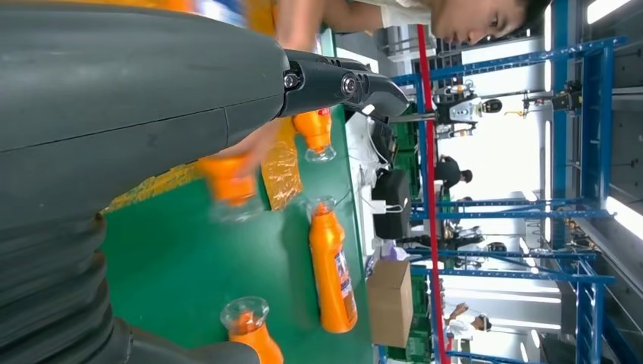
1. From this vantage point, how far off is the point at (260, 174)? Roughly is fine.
21 inches
